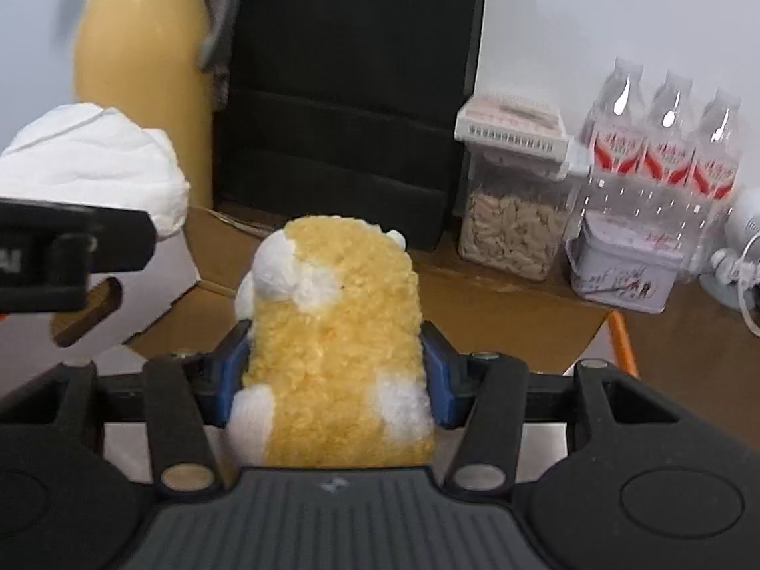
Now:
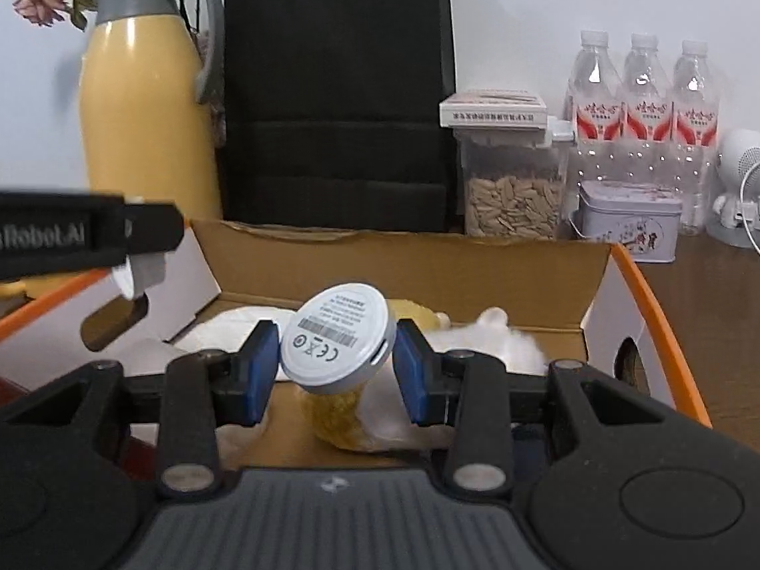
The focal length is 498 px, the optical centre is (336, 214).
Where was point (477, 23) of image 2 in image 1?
[509, 23]
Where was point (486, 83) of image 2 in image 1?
[507, 88]
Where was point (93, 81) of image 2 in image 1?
[91, 33]
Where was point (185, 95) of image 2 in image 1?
[187, 58]
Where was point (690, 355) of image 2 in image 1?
hidden
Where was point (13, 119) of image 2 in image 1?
[12, 42]
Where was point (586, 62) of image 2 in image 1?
[615, 87]
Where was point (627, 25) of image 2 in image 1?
[664, 62]
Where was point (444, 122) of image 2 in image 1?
[458, 134]
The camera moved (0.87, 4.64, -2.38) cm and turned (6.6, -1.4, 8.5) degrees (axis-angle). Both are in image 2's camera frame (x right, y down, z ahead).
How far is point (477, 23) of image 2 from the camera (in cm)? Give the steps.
Match in image 1: (509, 23)
Lens distortion: too large to triangulate
Depth ≈ 54.2 cm
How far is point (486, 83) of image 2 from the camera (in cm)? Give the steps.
Match in image 1: (507, 88)
Lens distortion: too large to triangulate
Depth ≈ 56.2 cm
